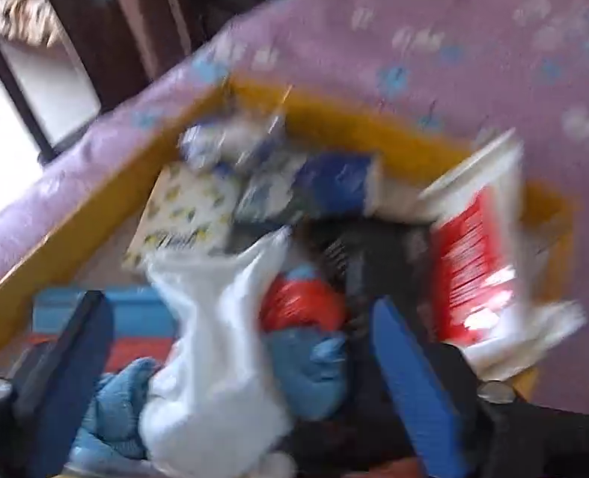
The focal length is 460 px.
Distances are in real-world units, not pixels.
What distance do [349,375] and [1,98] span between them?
7.285ft

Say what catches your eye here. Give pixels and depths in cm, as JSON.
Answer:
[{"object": "yellow-rimmed box", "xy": [310, 102], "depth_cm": 27.2}, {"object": "white sock", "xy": [218, 356], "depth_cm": 16.3}]

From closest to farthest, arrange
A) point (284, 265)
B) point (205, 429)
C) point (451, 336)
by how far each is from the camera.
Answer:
point (205, 429) < point (451, 336) < point (284, 265)

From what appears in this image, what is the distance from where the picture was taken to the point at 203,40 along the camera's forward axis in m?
0.888

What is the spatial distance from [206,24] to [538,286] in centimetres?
135.3

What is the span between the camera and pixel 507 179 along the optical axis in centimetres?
21.2

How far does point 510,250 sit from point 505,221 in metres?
0.018

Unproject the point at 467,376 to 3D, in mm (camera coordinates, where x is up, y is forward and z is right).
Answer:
(-27, 82, 33)

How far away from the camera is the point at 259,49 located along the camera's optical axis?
36.0 centimetres

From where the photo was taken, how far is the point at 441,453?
0.242 feet

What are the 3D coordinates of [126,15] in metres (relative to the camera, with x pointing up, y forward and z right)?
(0.399, 0.716, -0.297)

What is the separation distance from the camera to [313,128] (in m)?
0.278

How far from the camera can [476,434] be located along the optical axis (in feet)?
0.235

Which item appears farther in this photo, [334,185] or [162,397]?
[334,185]

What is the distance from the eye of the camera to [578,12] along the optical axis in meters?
0.391

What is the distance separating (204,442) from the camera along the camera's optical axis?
0.151 metres

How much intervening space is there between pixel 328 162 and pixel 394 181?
4.0cm

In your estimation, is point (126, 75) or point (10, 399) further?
point (126, 75)
